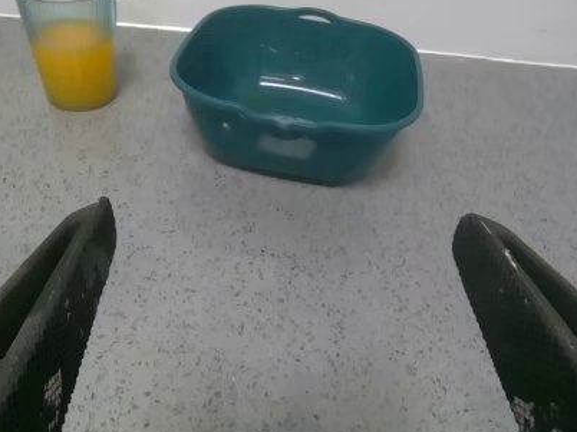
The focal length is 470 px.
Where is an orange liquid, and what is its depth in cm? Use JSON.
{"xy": [71, 46], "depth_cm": 46.9}
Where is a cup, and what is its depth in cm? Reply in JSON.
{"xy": [68, 9], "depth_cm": 44.4}
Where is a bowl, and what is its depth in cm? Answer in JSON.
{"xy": [297, 79], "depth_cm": 55.0}
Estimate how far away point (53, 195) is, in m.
0.442
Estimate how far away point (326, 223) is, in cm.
44.7
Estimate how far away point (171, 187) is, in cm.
46.0
